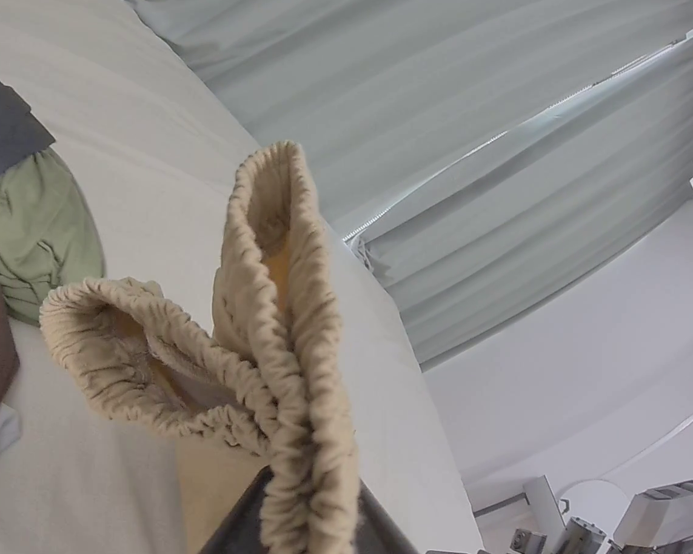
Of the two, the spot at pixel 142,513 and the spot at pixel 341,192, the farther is the spot at pixel 341,192.
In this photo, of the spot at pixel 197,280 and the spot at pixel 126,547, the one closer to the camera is the spot at pixel 126,547.
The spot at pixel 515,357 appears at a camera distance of 2.0 m.
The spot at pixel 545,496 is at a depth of 1.7 m.
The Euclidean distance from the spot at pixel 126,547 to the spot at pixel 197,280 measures 0.3 m.
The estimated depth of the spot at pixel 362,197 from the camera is 1.3 m.
